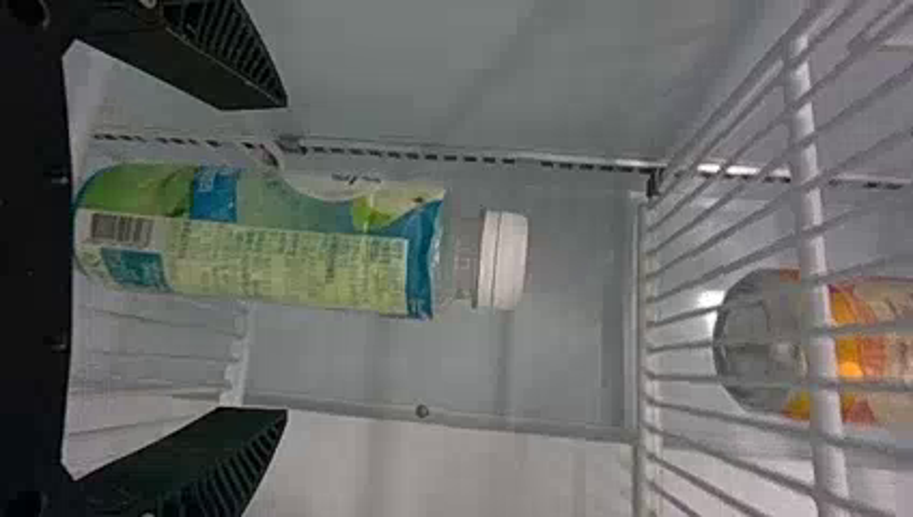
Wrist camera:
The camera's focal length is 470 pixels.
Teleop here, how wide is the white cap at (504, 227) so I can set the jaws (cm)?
1.6cm
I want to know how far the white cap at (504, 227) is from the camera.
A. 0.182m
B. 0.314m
A
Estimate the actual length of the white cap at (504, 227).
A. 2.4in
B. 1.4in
B
